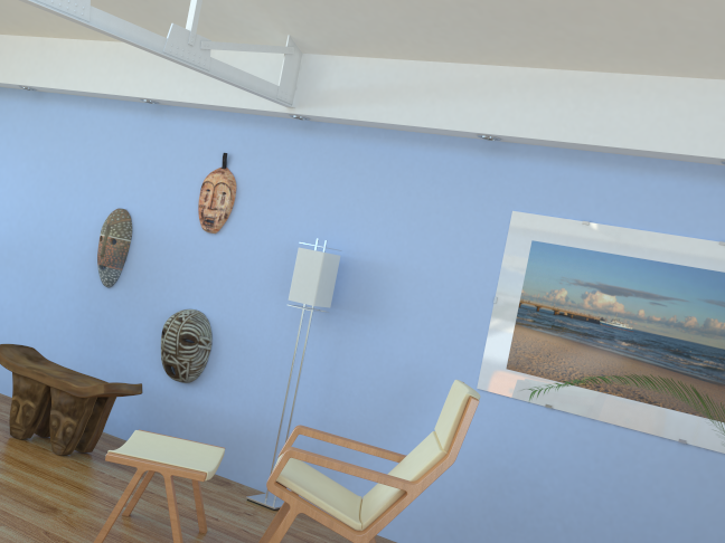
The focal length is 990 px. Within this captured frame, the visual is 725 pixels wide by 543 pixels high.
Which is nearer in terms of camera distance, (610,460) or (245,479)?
(610,460)

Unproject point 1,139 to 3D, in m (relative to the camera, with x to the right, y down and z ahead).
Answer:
(-2.69, -0.99, 7.22)

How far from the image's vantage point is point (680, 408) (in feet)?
15.4

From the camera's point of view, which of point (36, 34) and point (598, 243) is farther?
point (36, 34)

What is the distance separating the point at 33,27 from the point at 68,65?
40 cm

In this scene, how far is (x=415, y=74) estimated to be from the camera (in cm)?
531

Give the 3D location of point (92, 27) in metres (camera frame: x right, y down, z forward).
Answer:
(-1.19, -1.08, 4.29)

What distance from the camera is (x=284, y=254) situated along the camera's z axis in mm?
5872

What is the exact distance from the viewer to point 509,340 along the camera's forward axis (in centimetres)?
513

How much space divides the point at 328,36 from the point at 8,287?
321cm

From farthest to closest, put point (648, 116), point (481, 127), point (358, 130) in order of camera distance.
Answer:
1. point (358, 130)
2. point (481, 127)
3. point (648, 116)

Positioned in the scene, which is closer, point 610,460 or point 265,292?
point 610,460

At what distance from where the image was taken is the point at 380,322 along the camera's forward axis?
5512 millimetres

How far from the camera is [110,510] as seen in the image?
4826 millimetres

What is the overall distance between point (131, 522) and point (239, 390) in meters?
1.38

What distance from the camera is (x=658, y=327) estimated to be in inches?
188

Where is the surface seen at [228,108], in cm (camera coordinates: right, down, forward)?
(-82, -100, 602)

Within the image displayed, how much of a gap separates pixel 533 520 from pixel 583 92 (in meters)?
2.11

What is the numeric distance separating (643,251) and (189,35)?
8.00ft

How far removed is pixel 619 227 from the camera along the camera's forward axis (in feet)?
16.1

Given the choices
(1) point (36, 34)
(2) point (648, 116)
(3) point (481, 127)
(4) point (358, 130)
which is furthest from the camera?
(1) point (36, 34)

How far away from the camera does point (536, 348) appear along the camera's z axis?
506 centimetres

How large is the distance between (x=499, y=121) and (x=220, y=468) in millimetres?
2652
